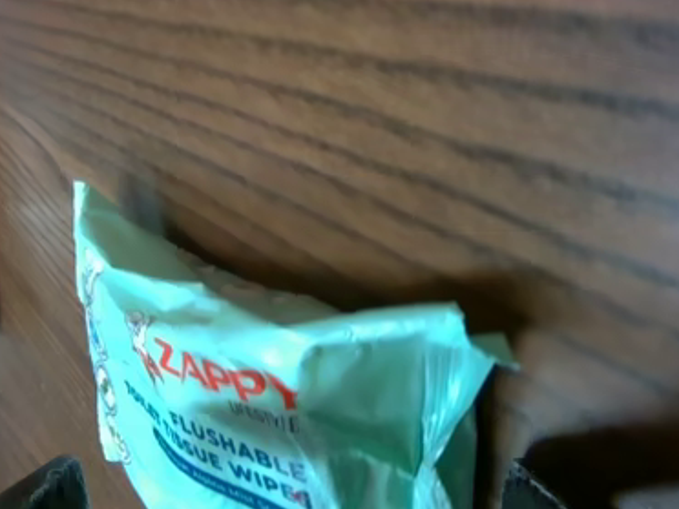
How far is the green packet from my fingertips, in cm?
1.0 cm.
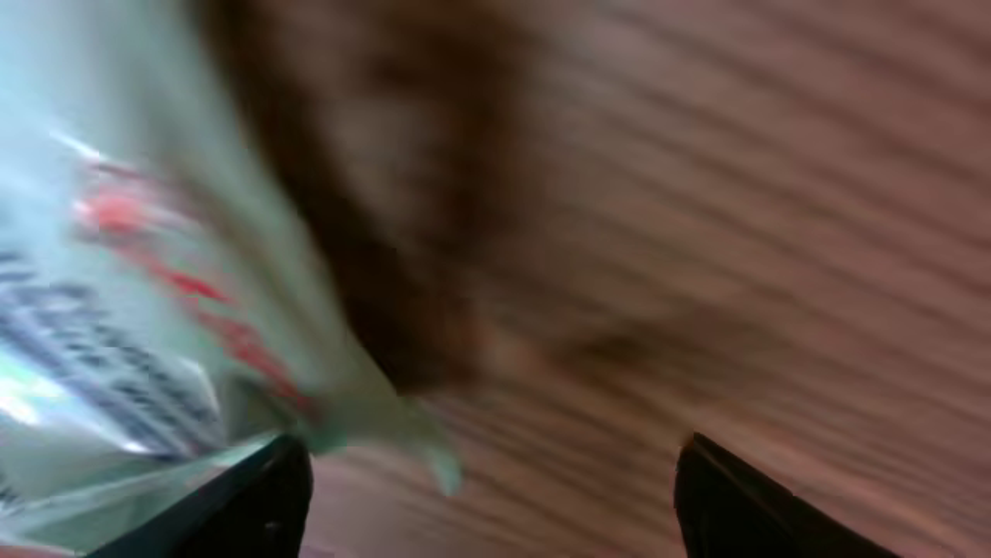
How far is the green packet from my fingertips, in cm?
6.3 cm.
